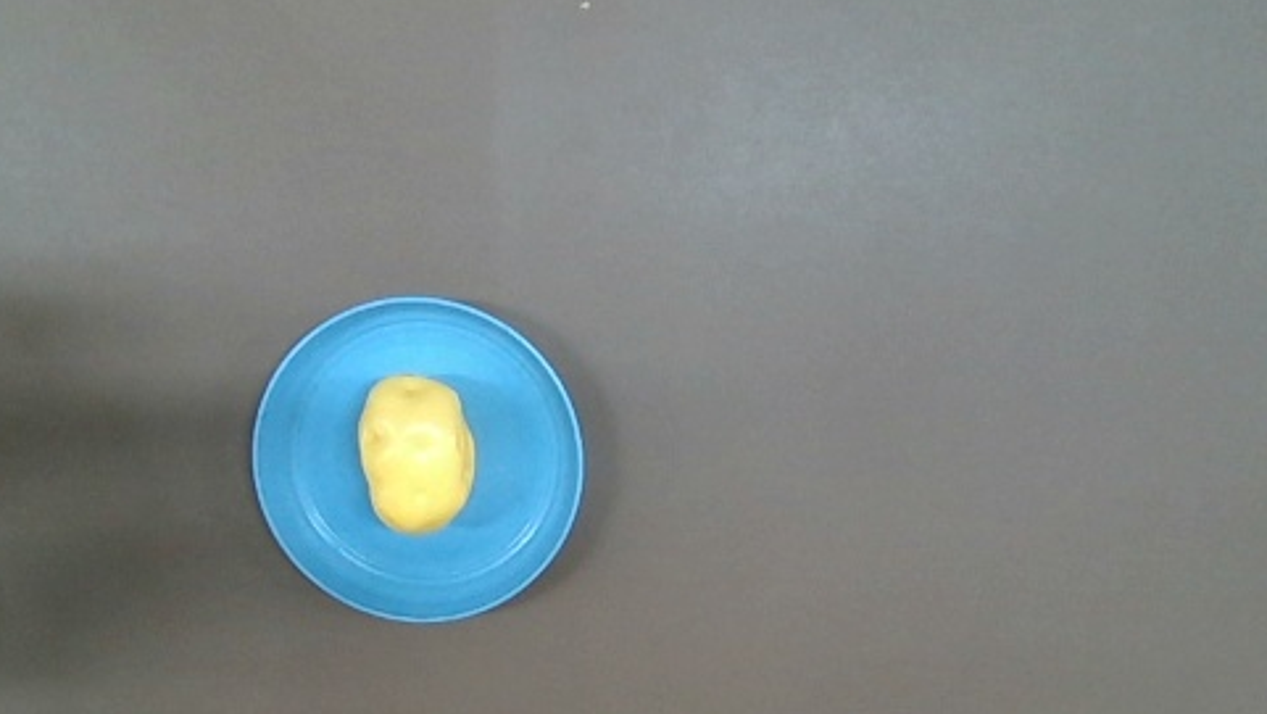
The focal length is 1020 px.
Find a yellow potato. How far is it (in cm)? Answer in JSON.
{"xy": [417, 441], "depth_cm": 56.2}
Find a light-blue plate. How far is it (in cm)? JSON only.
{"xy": [457, 573], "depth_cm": 62.7}
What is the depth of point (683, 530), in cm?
62.9
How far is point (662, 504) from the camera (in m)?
0.63
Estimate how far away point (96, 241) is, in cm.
60.6
